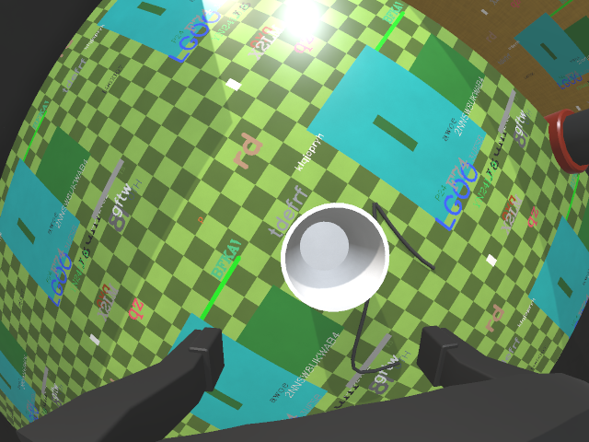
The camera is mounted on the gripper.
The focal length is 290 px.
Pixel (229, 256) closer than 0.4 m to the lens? yes
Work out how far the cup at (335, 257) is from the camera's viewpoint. 0.259 m
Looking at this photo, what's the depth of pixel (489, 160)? 0.261 m
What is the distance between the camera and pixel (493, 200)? 0.262 m
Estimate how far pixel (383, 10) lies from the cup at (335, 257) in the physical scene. 0.284 m
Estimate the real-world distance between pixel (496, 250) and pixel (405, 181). 0.138 m
